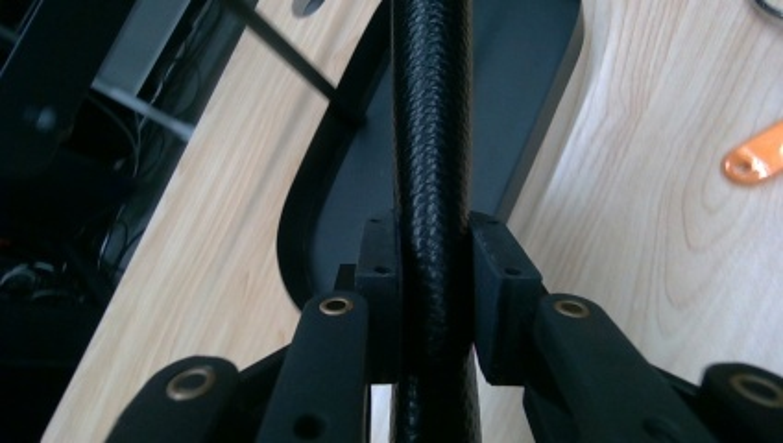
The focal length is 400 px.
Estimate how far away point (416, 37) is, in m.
0.097
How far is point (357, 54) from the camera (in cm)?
30.8
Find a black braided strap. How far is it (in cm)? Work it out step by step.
Pixel: (429, 167)
Edges: (398, 221), (467, 221)
Size in the image = 467 - 398 = 69 px
Real size ≈ 1.6 cm
Depth = focal length × real size / size in the image = 400 × 1.6 / 69 = 9.3 cm
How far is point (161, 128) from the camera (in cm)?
165.0
